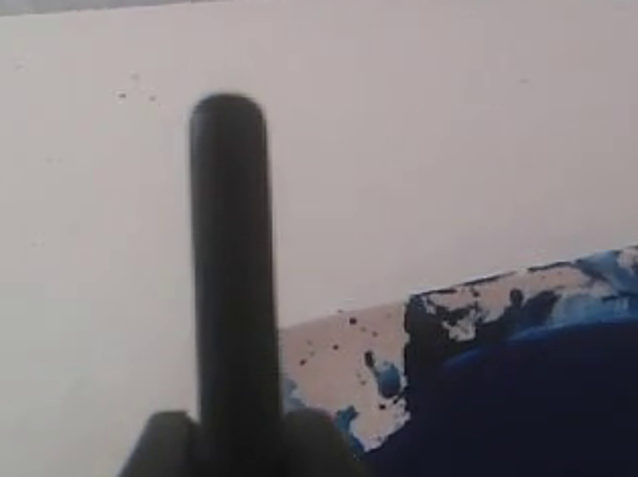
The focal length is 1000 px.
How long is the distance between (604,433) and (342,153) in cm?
17.7

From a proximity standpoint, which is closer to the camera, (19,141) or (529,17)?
(529,17)

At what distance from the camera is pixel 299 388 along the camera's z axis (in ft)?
1.116

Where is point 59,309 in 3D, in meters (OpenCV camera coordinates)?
(-0.113, 0.031, 0.430)

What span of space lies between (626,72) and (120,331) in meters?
0.231

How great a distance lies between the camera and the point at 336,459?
103 mm

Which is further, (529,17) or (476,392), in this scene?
(529,17)

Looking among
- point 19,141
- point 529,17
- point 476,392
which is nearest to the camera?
point 476,392

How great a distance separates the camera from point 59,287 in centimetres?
43.9

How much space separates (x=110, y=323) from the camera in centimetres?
41.4

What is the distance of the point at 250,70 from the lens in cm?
50.5

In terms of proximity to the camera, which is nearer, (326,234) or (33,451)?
(33,451)

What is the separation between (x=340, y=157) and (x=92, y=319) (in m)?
0.128

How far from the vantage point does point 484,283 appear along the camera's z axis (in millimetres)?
342

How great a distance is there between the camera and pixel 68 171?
0.497 metres

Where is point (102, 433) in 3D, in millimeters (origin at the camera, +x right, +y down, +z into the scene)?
(-82, 74, 375)

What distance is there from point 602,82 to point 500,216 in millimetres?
77

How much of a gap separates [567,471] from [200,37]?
325 mm

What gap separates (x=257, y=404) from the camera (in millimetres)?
109

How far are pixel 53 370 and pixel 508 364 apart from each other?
18.5cm

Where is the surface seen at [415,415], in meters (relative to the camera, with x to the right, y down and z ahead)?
(0.031, 0.058, 0.332)

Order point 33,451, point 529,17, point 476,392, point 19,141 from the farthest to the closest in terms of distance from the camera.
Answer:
point 19,141 → point 529,17 → point 33,451 → point 476,392

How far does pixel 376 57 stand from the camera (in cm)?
47.7
